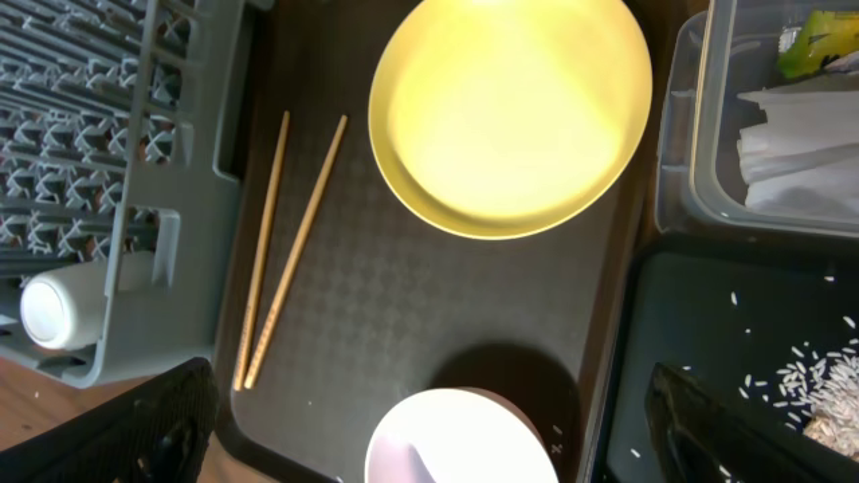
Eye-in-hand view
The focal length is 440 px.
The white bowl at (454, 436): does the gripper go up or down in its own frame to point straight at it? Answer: Down
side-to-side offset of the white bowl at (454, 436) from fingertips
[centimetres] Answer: Right: 1.9 centimetres
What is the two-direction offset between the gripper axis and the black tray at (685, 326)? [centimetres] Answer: Right: 15.3 centimetres / down: 8.3 centimetres
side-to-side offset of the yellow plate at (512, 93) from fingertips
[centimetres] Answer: Right: 5.8 centimetres
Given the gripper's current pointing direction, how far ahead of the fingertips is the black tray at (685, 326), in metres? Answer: 0.141 metres
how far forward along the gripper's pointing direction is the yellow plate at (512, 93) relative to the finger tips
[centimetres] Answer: 24.4 centimetres
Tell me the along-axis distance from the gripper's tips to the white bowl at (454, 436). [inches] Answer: 5.6 inches
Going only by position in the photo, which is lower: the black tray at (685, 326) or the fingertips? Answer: The fingertips
